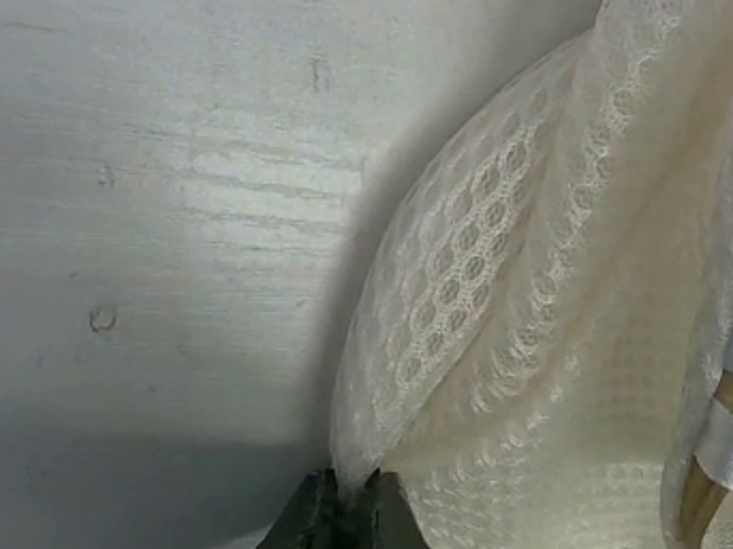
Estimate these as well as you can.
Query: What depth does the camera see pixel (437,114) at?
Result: Somewhere near 13.2 cm.
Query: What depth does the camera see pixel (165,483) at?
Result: Somewhere near 13.6 cm.
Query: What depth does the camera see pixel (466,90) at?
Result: Somewhere near 13.3 cm.
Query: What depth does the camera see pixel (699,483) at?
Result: Somewhere near 11.7 cm.
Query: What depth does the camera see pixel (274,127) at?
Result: Somewhere near 12.3 cm.
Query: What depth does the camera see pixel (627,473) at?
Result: Somewhere near 14.9 cm.
